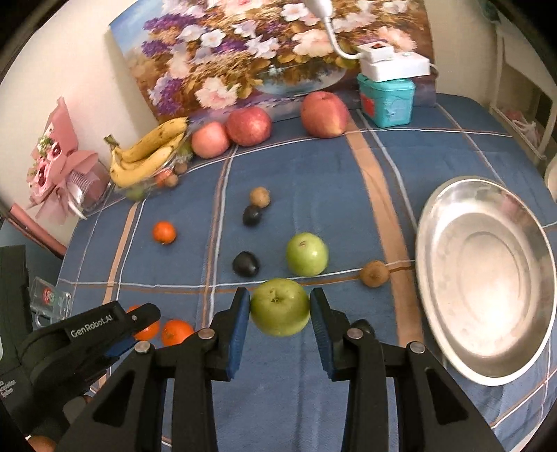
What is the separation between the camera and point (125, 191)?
345mm

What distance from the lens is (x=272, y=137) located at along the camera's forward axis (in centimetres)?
34.7

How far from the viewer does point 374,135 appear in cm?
28.2

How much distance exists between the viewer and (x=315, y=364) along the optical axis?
0.168m

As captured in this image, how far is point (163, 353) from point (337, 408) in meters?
0.162

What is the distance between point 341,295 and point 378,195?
124 millimetres

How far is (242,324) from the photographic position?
92 millimetres

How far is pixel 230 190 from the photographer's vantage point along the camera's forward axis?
12.02 inches

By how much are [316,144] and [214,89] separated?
0.741ft

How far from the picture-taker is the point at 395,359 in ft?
0.207

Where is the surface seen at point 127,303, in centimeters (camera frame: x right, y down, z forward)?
(-23.2, 10.0, 26.2)

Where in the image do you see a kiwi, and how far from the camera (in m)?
[374, 274], 0.176 m

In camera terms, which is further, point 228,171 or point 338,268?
point 228,171

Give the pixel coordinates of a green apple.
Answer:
(279, 307)

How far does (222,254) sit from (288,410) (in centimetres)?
19.0

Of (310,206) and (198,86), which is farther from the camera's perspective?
(198,86)

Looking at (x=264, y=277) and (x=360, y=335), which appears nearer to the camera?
(x=360, y=335)

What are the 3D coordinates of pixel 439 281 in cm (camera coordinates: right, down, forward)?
(16.3, 4.3, 16.7)

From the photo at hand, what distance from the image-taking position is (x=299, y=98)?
33.4 cm

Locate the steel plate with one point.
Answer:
[487,377]
